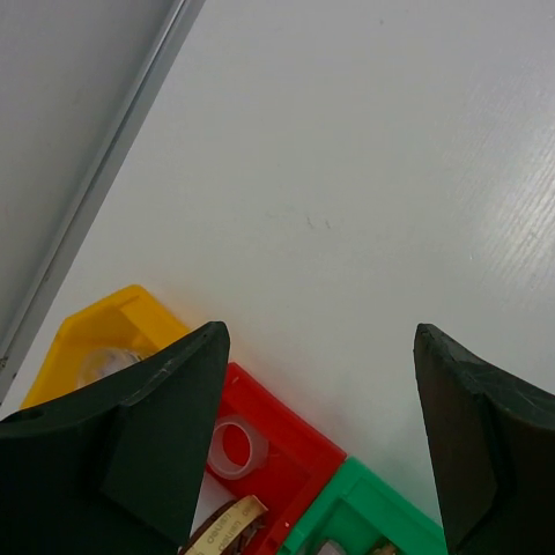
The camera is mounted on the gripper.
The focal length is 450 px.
Straight-line distance, gripper fingertips to the green bin near (357, 511)?

roughly 210 mm

